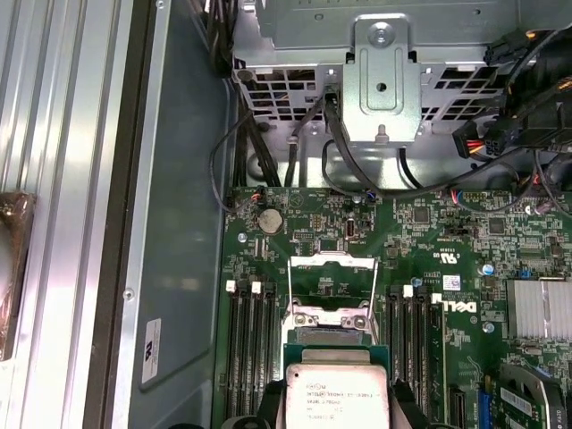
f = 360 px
farther object (point [452, 316] | point [37, 166]) = Point [37, 166]
measured depth of point [293, 249] = 29.0cm
point [34, 259] vs point [384, 362] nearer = Point [384, 362]
distance camera to point [477, 403] = 26.9cm
point [82, 260] observed depth = 32.6cm
